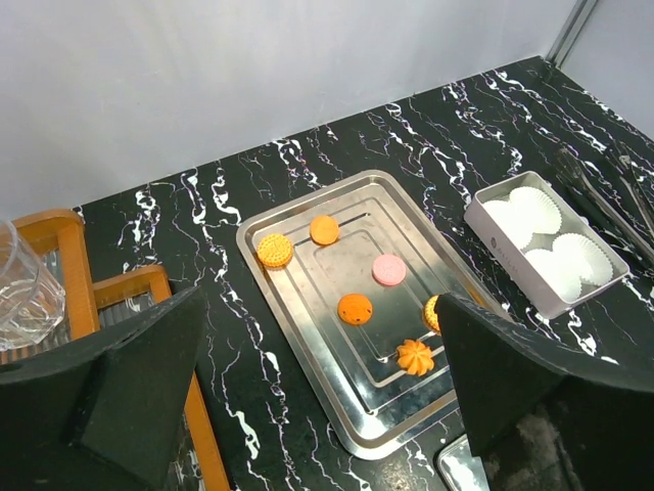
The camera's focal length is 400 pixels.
closest between point x=341, y=429 and point x=30, y=241:
point x=30, y=241
closest between point x=487, y=189 and the tray at x=307, y=338:
tray at x=307, y=338
closest between point x=563, y=302 and point x=628, y=280:
point x=563, y=302
closest between point x=376, y=176 and point x=424, y=84:
point x=376, y=176
dist the tray at x=307, y=338 to point x=487, y=189 (mm):
329
